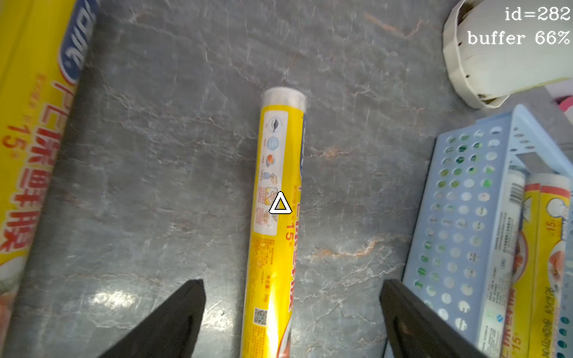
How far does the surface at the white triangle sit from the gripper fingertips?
2.6 inches
